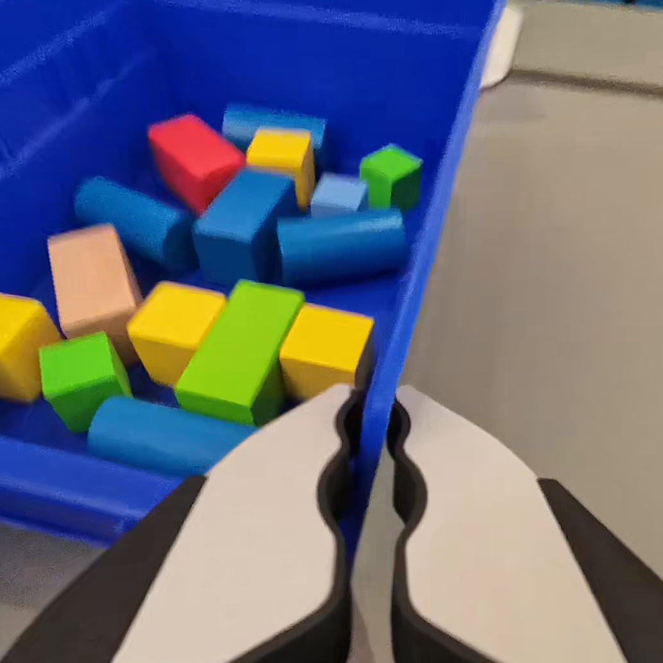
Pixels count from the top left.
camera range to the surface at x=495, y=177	354mm
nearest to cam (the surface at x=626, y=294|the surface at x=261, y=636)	The surface at x=261, y=636
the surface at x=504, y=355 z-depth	249mm
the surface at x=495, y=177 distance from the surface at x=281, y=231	168mm
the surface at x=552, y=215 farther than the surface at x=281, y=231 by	64mm
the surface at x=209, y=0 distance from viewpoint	331mm
